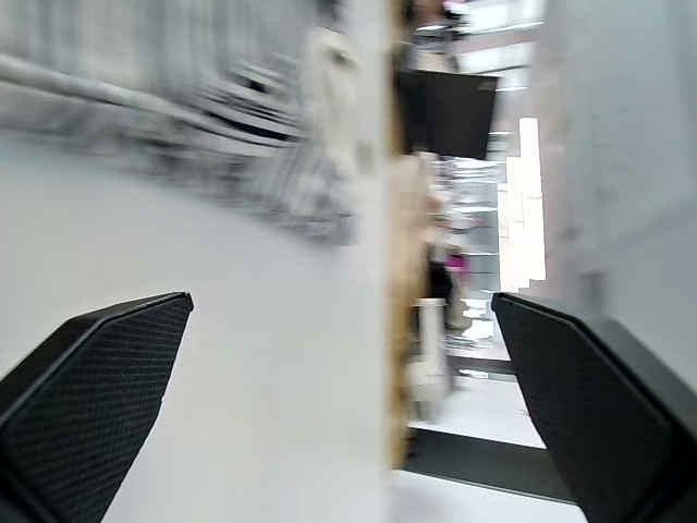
What's the distance from my viewpoint to the spot at pixel (335, 121)?

30.9 cm

From the camera, how far is the spot at pixel (93, 381)?

6.2 cm

Compute the depth of the spot at pixel (131, 327) in camera coordinates.

7.2 cm

Where along the depth axis is the spot at pixel (291, 90), counting from the camera?

23.1 cm

